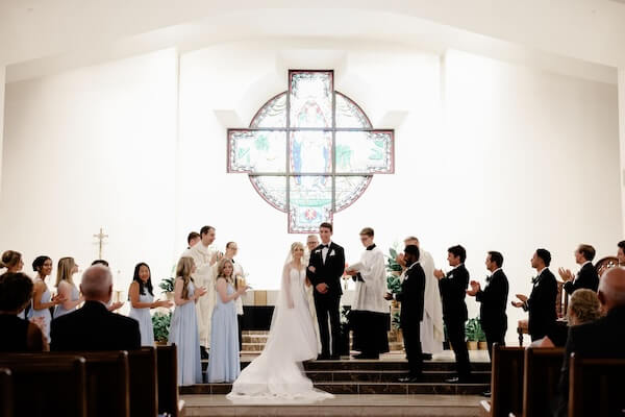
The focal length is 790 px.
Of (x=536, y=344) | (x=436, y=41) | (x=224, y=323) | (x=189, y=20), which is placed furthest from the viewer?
(x=436, y=41)

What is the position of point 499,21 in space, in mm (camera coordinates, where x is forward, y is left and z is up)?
(10758, -2534, 2534)

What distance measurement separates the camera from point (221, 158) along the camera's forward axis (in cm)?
1451

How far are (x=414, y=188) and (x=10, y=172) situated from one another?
6809 mm

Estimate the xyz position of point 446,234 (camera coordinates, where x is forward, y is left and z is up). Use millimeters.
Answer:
(13219, -2229, -425)

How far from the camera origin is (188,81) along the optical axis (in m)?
13.8

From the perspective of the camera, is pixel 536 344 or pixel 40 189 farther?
pixel 40 189

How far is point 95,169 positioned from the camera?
1217 cm

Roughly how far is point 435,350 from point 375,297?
99 cm

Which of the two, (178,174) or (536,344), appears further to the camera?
(178,174)

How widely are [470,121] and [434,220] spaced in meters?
1.85

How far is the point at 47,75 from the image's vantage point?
11.8 m

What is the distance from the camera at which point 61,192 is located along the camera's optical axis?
11.7 m

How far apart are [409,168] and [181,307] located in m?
6.97

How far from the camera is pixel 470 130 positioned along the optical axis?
42.3 ft

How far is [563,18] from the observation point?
1039 cm

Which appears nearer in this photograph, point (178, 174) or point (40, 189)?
point (40, 189)

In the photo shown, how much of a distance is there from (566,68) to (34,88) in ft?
25.2

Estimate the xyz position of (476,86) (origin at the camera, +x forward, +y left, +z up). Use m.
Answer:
(12.95, -2.68, 2.00)

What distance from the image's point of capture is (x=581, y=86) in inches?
460

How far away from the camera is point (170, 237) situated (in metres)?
13.0

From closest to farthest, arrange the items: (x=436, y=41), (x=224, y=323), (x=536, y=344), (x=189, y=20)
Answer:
(x=536, y=344), (x=224, y=323), (x=189, y=20), (x=436, y=41)

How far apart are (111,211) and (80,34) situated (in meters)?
2.91
